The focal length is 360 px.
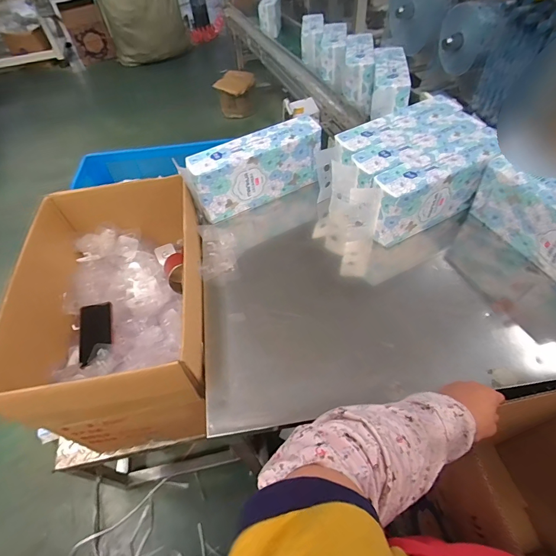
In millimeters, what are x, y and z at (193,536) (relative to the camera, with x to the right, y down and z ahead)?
(-291, 887, 1231)

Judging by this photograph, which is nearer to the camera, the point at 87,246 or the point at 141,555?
the point at 87,246

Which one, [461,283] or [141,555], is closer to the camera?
[461,283]

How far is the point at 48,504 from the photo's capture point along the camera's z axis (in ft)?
4.182

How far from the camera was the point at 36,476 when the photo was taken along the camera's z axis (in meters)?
1.312

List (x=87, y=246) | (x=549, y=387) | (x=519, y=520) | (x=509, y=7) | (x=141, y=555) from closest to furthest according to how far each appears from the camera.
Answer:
1. (x=549, y=387)
2. (x=519, y=520)
3. (x=87, y=246)
4. (x=141, y=555)
5. (x=509, y=7)

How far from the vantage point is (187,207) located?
33.92 inches

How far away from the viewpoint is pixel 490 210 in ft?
2.748

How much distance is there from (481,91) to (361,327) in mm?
1687

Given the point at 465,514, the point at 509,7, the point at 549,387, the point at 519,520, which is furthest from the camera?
the point at 509,7

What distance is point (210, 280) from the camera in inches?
33.69

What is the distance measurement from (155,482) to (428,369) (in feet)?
3.780

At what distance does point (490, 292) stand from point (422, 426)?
66.5 centimetres

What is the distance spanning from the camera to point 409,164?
79.6 centimetres

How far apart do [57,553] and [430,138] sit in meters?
1.699

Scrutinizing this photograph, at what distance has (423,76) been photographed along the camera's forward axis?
2.145 meters

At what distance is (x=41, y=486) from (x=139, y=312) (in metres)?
0.881

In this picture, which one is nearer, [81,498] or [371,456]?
[371,456]

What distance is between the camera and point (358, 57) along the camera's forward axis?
1020 mm

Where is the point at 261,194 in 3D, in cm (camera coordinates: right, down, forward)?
(-4.5, -22.2, 96.1)

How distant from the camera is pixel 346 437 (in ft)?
1.104

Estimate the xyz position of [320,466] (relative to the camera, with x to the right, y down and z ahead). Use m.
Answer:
(0.036, 0.159, 0.301)

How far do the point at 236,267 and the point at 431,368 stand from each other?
48.3cm
